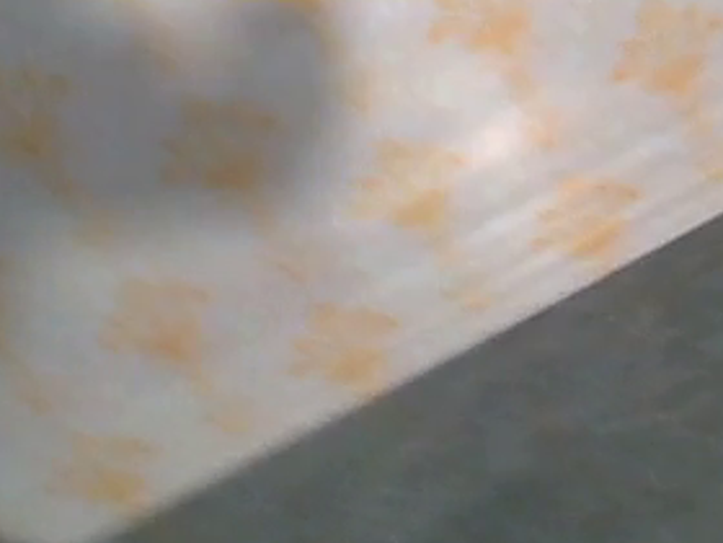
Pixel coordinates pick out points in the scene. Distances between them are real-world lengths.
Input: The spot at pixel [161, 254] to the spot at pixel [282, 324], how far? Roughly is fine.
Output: 7 centimetres
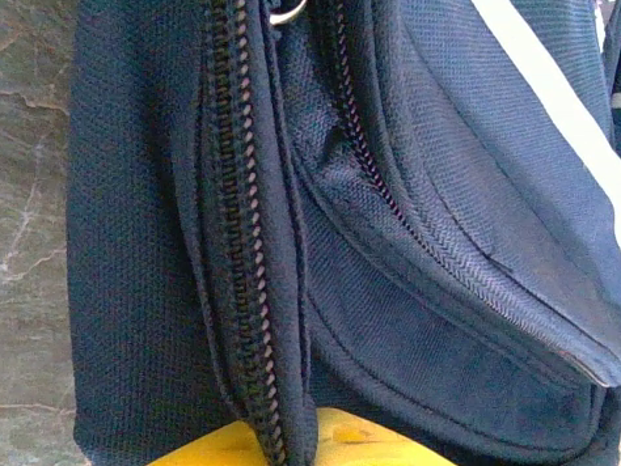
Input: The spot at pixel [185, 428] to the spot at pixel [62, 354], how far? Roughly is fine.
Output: 4 centimetres
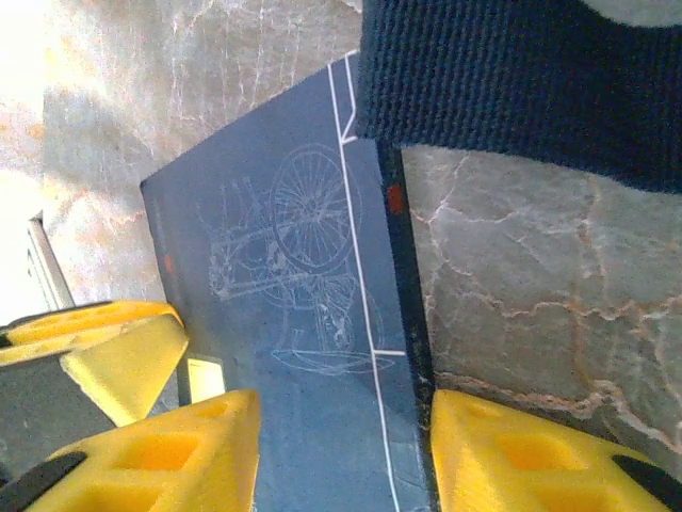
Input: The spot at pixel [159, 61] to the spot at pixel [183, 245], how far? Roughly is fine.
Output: 9 centimetres
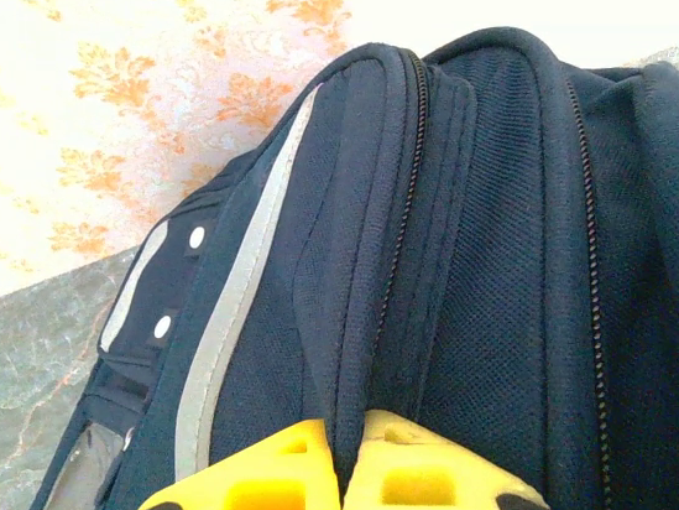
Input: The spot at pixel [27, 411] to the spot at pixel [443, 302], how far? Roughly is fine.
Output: 46 centimetres
